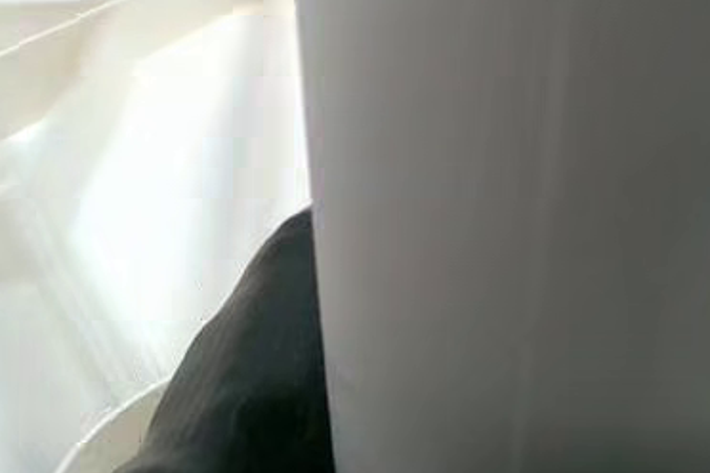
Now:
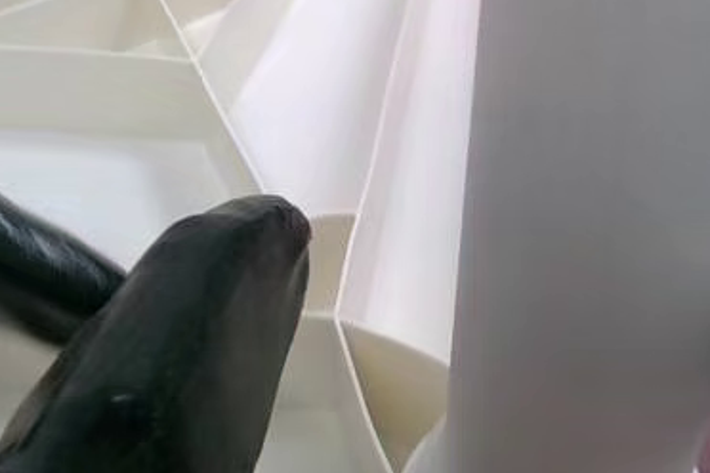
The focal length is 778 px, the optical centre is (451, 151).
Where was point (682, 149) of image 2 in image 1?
out of view
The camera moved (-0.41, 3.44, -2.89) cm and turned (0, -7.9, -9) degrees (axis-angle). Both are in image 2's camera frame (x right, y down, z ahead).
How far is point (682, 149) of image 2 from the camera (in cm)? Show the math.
Match in image 1: out of view, so can't triangulate
Depth by eye ~ 6.8 cm
